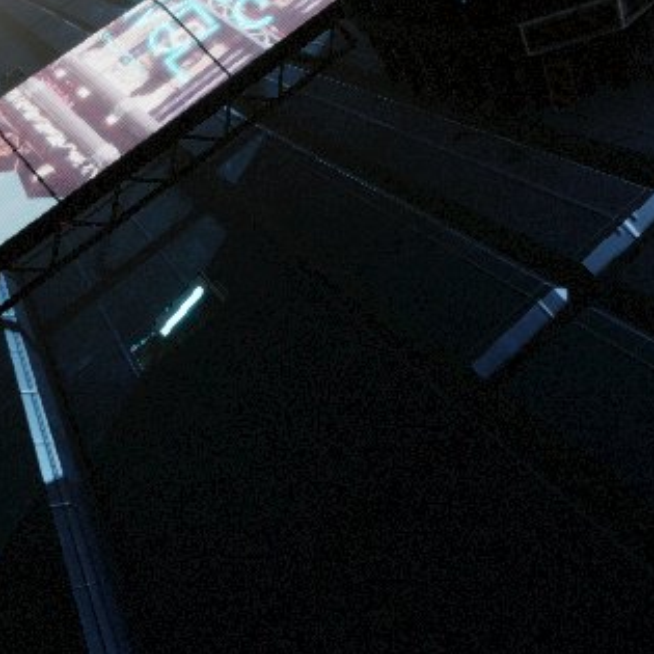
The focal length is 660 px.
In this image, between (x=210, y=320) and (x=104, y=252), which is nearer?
(x=210, y=320)

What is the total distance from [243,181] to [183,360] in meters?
2.00

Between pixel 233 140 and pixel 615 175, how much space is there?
4.27 meters

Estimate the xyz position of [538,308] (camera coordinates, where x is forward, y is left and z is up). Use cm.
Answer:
(375, -124, 12)

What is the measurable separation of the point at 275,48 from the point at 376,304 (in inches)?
161

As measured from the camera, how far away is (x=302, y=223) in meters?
5.53

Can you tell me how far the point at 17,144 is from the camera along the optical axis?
38.4 ft

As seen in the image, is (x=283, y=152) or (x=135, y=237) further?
(x=135, y=237)

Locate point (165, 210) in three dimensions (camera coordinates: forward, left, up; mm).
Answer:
(7403, 1704, 1286)

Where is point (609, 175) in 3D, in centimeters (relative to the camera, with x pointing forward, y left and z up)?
(416, -188, 102)

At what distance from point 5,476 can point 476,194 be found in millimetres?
3972

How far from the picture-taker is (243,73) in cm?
720

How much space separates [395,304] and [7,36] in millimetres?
19518

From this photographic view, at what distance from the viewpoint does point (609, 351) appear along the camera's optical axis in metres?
3.31

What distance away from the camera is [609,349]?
10.9 ft

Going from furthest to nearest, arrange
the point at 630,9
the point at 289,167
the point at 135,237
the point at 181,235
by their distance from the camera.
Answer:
the point at 135,237 > the point at 181,235 > the point at 289,167 > the point at 630,9

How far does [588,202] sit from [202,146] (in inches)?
188

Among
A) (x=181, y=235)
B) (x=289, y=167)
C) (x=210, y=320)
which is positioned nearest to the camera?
(x=210, y=320)

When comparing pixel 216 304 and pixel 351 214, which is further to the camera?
pixel 216 304

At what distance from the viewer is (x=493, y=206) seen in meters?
4.49

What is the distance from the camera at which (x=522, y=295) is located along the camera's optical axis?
3.85 metres

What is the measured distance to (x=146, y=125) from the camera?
8993 mm

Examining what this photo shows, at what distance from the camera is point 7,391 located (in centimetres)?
600
